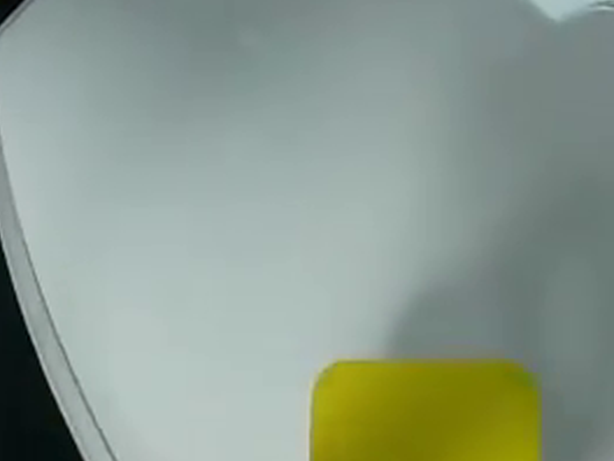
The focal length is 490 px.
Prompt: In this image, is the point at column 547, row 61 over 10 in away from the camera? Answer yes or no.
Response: No.

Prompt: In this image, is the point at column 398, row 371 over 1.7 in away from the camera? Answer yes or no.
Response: Yes.

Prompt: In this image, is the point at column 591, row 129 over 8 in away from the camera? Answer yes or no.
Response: No.

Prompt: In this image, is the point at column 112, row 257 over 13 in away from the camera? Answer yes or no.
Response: No.

